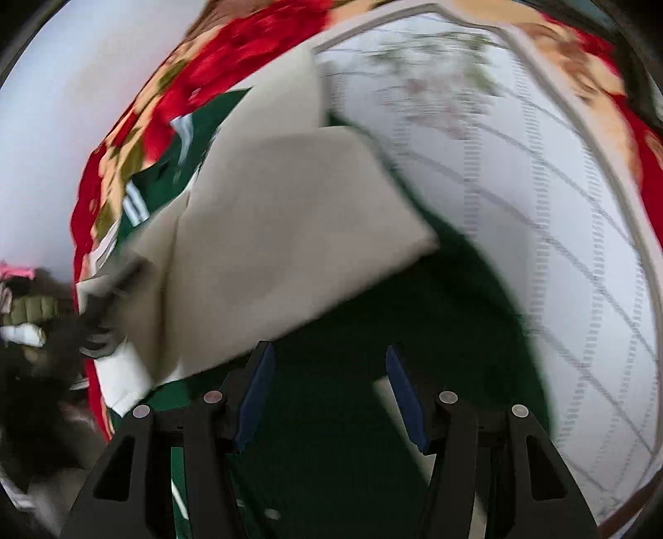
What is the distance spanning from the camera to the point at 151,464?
3.9cm

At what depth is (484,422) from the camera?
58 mm

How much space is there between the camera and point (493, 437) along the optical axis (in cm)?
5.4

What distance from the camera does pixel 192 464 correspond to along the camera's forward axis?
41mm

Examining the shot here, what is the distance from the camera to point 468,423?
5.4 cm

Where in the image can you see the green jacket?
(340,398)
